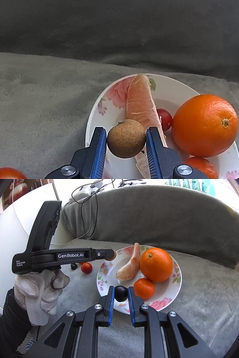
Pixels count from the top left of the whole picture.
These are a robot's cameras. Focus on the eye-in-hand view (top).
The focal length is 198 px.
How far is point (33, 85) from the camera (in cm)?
18.4
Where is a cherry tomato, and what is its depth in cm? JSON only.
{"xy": [1, 173], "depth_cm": 10.6}
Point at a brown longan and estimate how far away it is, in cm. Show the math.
Position in the image: (126, 138)
Edge pixels: (112, 153), (141, 124)
Size in the image = √((141 - 112)² + (153 - 124)²) = 41 px
True size ≈ 2.6 cm
Distance = focal length × true size / size in the image = 198 × 2.6 / 41 = 12.6 cm
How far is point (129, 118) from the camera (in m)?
0.186
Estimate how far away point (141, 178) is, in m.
0.167
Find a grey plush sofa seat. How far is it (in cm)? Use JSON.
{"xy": [8, 93], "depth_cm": 16.6}
